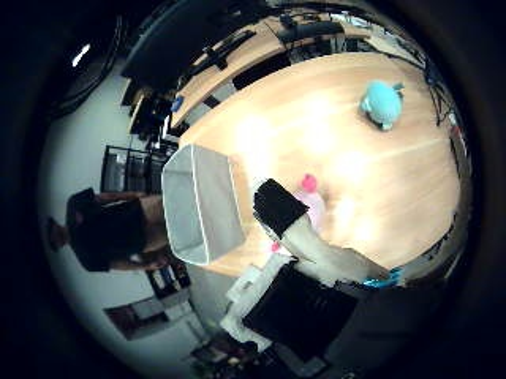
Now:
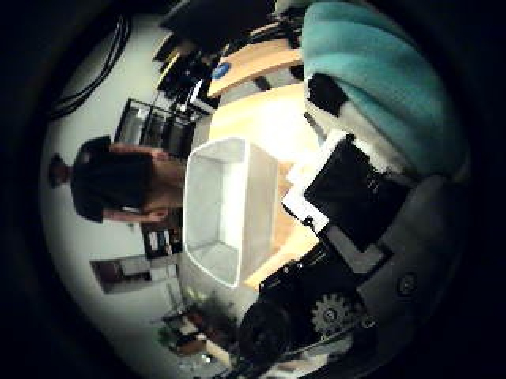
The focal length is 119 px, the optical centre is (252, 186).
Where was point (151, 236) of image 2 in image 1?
[155, 275]
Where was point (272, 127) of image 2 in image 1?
[220, 134]
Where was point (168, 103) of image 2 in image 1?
[143, 144]
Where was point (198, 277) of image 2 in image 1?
[213, 303]
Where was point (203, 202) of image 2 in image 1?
[180, 209]
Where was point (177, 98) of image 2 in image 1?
[151, 137]
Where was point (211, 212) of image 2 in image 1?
[189, 216]
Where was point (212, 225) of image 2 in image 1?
[194, 228]
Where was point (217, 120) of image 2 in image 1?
[183, 145]
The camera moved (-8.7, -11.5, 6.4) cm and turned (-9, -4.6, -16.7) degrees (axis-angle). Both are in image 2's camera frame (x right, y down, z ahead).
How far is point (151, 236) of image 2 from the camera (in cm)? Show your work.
Same point in image 1: (155, 275)
Lens distortion: too large to triangulate
Depth by eye ~ 153.6 cm
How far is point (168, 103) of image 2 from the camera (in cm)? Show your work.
Same point in image 1: (143, 144)
Lens distortion: too large to triangulate
Depth by eye ~ 189.0 cm
